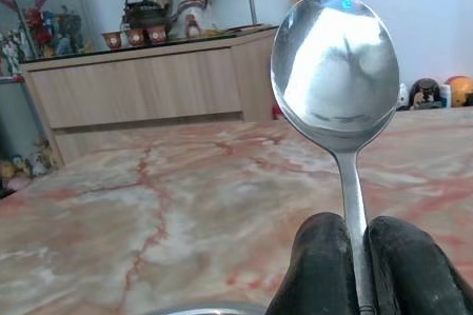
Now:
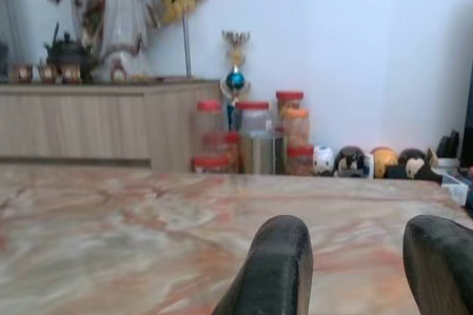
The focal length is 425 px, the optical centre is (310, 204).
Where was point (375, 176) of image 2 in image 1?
[455, 106]
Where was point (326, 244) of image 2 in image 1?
[467, 170]
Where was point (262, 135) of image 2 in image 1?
hidden
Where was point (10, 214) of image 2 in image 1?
[153, 171]
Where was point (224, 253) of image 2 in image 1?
[374, 186]
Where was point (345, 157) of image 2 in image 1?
[421, 90]
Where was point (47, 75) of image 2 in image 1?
[136, 39]
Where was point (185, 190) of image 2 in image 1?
[297, 134]
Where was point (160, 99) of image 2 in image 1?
[244, 50]
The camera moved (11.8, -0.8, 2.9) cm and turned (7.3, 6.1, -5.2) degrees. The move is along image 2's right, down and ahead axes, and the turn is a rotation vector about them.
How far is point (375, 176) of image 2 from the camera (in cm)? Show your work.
In image 1: (455, 106)
Lens distortion: small
Without the rotation = (455, 106) rotated by (-7.3, -6.1, 5.2) degrees = (409, 175)
Parallax in x = 409 - 375 = 34 px
Pixels from centre = 409 - 310 = 99 px
Depth = (focal length * move right - pixels from centre * move ahead) / parallax = (425 * 11.8 - 99 * 2.9) / 34 = (5015 - 287.1) / 34 = 4727.9 / 34 = 139.1 cm
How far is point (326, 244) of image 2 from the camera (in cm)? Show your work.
In image 1: (467, 170)
Lens distortion: small
Without the rotation = (467, 170) rotated by (-7.3, -6.1, 5.2) degrees = (417, 236)
Parallax in x = 417 - 326 = 91 px
Pixels from centre = 417 - 310 = 107 px
Depth = (focal length * move right - pixels from centre * move ahead) / parallax = (425 * 11.8 - 107 * 2.9) / 91 = (5015 - 310.3) / 91 = 4704.7 / 91 = 51.7 cm
